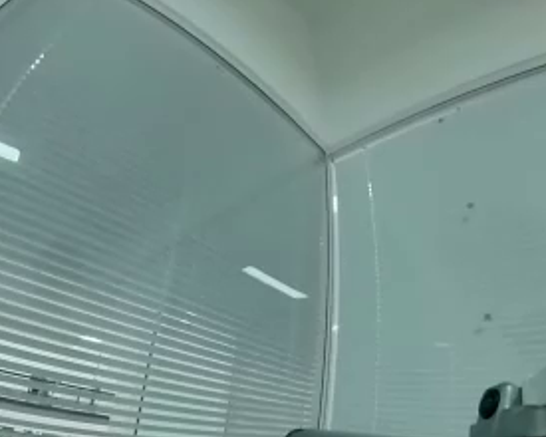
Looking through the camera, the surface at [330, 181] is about 135 centimeters away.
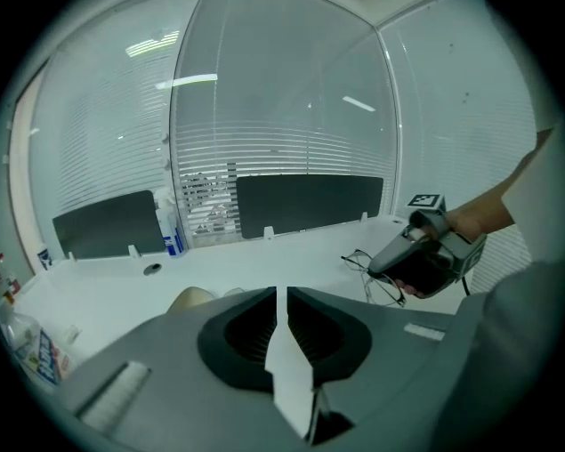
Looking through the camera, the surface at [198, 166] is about 42 centimeters away.
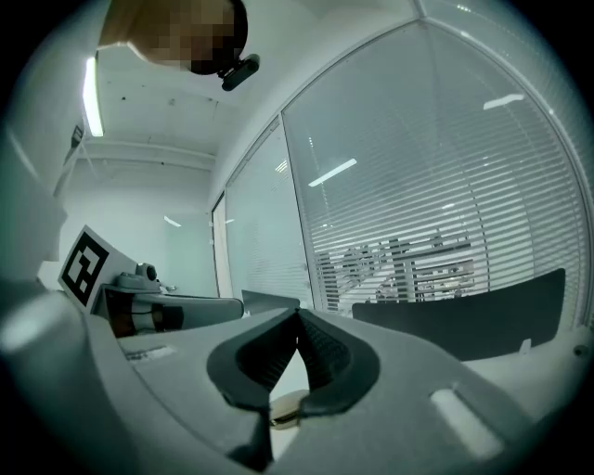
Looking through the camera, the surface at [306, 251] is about 72 centimeters away.
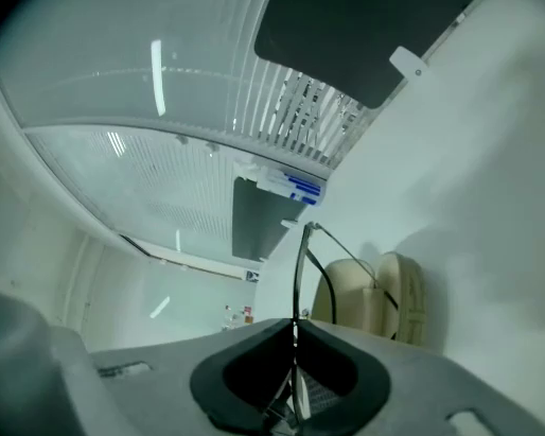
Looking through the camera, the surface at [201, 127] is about 40 centimeters away.
